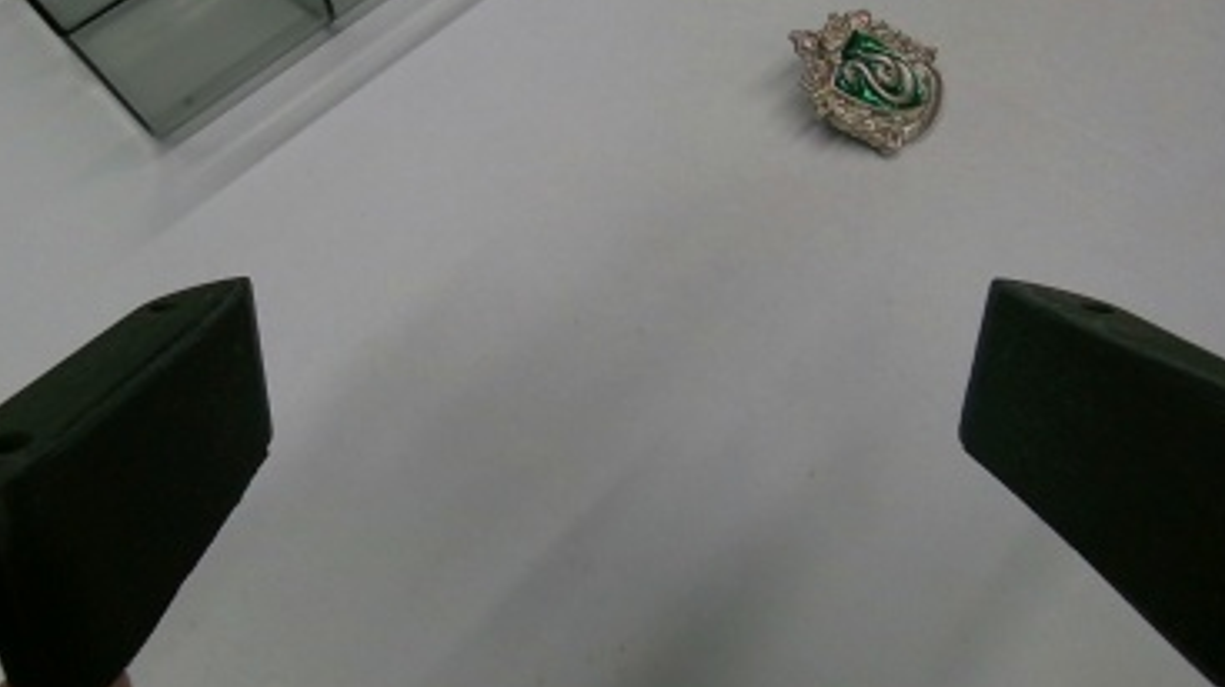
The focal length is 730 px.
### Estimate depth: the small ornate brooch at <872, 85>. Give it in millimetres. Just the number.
176

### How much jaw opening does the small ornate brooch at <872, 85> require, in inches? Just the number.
1.6

